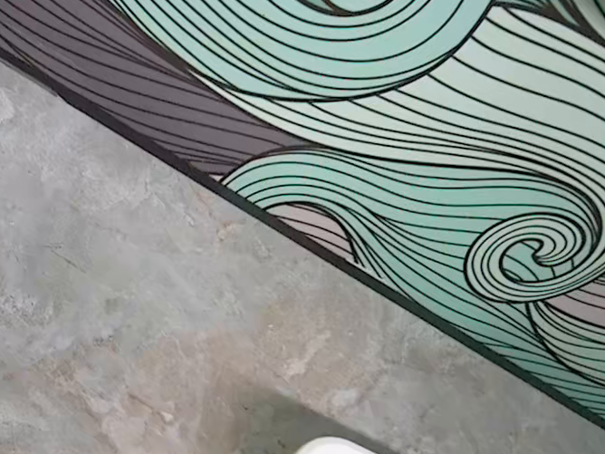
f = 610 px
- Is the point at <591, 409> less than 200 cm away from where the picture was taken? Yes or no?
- Yes.
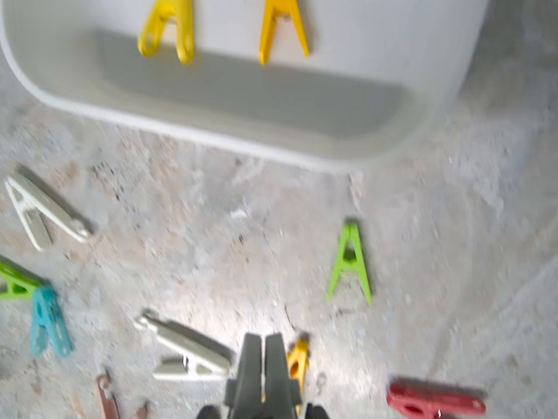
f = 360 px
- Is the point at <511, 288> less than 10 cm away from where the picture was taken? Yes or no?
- No.
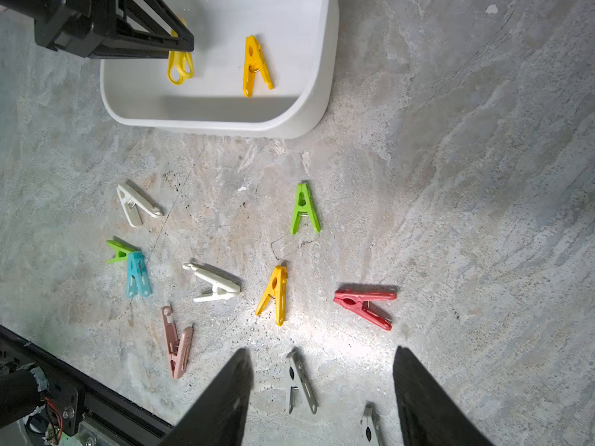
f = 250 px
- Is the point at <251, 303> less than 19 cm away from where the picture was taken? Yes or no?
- No.
